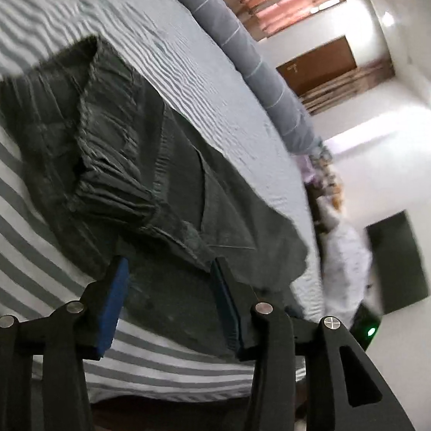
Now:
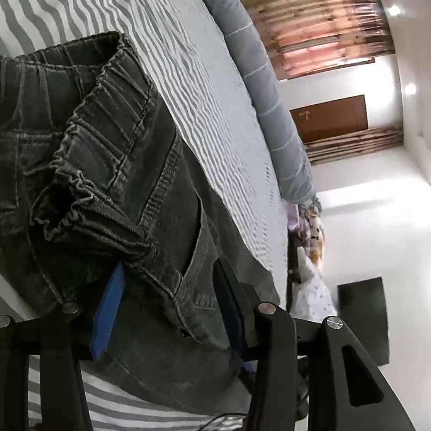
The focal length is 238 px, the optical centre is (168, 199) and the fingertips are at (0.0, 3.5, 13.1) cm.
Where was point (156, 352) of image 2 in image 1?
[191, 299]
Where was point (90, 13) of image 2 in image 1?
[65, 26]
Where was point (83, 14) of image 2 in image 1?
[59, 28]
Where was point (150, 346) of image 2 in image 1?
[184, 293]
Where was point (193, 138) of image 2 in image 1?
[183, 107]
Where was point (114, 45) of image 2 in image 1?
[94, 46]
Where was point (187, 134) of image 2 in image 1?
[177, 104]
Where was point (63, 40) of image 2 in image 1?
[51, 53]
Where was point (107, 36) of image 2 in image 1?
[87, 41]
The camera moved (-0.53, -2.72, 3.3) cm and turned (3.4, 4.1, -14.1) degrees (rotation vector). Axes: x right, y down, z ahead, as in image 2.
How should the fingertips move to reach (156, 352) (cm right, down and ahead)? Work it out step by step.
Same point in image 1: (191, 299)
Lens distortion: too large to triangulate
Depth ≈ 18.5 cm
Right of the camera ≈ -1.0 cm
Down from the camera ≈ 14.0 cm
From the fingertips = (right, down, depth) - fingertips = (-1.0, 14.0, 18.5) - (0.0, 3.5, 13.1) = (-1.0, 10.5, 5.4) cm
Would closing now pinch that exact spot? no
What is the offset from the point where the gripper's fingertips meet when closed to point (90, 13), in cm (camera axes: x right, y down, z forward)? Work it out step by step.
Same point in image 1: (65, 26)
Lens distortion: too large to triangulate
Depth ≈ 18.0 cm
Right of the camera ≈ -8.0 cm
Down from the camera ≈ -19.3 cm
From the fingertips = (right, down, depth) - fingertips = (-8.0, -19.3, 18.0) - (0.0, 3.5, 13.1) = (-8.0, -22.8, 4.9) cm
Would closing now pinch that exact spot? no
